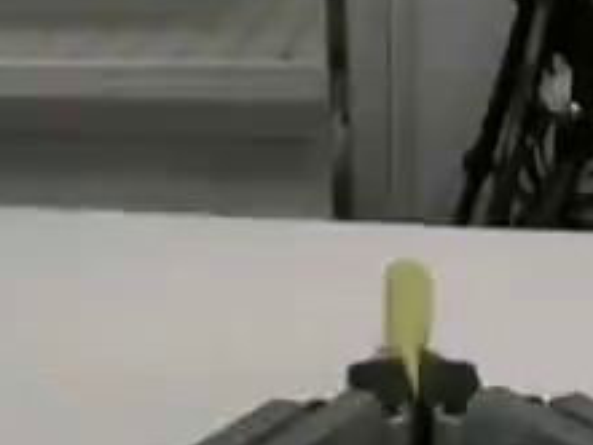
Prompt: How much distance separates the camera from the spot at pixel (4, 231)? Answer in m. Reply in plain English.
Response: It's 0.5 meters away.

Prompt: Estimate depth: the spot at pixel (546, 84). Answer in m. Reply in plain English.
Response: The depth is 1.0 meters.

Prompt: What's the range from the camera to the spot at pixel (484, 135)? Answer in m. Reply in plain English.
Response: 1.2 meters, roughly.

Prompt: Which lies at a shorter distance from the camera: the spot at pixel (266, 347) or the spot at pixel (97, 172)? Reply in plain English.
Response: The spot at pixel (266, 347).

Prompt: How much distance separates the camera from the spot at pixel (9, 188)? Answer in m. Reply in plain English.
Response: It's roughly 1.4 meters from the lens.

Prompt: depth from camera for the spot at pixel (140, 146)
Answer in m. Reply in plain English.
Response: It's about 1.4 meters away.

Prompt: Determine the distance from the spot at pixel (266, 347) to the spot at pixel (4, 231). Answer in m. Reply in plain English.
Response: My estimate is 0.2 meters.

